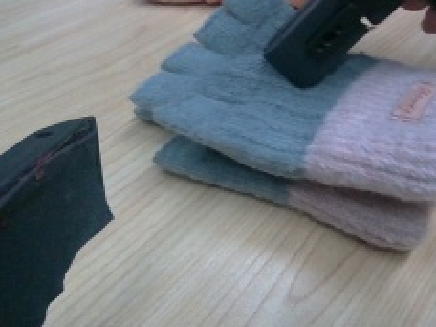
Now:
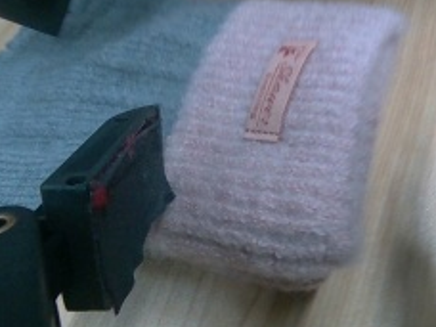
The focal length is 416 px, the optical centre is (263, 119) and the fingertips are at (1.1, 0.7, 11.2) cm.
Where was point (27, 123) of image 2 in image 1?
[211, 89]
